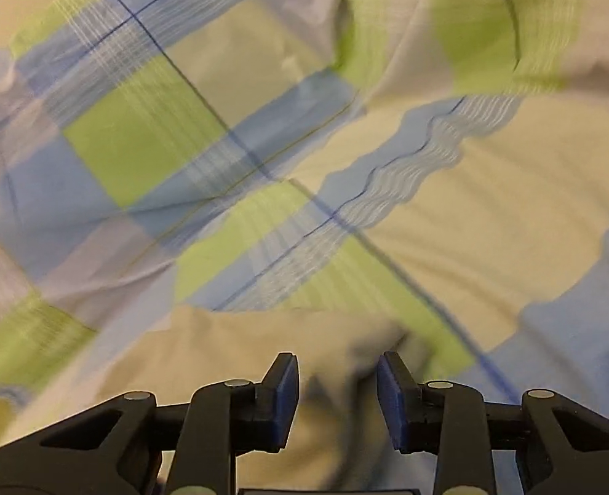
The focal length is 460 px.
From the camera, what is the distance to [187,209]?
22.53 inches

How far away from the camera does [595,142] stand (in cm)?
19.8

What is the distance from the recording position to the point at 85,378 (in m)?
0.445

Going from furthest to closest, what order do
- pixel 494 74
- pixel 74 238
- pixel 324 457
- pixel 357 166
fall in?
pixel 74 238, pixel 357 166, pixel 494 74, pixel 324 457

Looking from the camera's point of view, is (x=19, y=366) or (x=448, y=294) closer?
(x=448, y=294)

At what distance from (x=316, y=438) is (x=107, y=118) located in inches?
20.41

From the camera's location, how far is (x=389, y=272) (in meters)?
0.231

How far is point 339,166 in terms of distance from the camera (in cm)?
42.9

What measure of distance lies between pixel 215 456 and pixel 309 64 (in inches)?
22.88

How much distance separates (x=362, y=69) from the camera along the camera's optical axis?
0.544 m

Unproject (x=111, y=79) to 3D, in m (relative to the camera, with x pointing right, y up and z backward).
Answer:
(-0.249, 0.215, -0.528)

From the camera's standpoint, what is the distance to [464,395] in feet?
0.294

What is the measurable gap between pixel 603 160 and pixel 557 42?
0.119m

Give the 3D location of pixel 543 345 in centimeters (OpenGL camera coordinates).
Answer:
(8.3, -3.4, -14.3)

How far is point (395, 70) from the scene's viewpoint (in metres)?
0.438

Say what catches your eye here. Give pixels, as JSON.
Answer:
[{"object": "beige garment", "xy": [212, 354]}]

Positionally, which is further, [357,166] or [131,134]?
[131,134]

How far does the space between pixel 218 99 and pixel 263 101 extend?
0.194 feet
